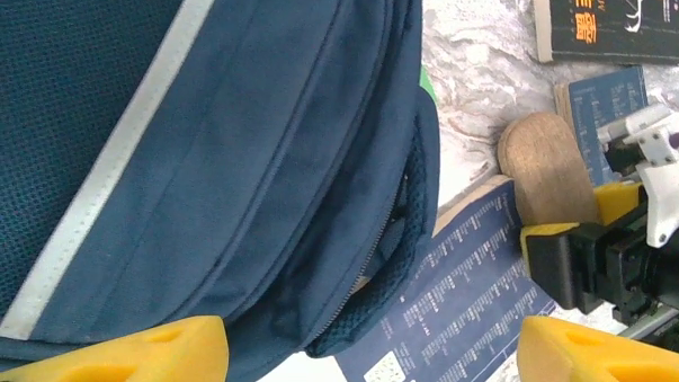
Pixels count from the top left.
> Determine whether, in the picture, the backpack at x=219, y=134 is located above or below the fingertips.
above
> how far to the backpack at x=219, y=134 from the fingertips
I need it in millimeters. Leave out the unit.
117
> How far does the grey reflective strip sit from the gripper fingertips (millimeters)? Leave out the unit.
130
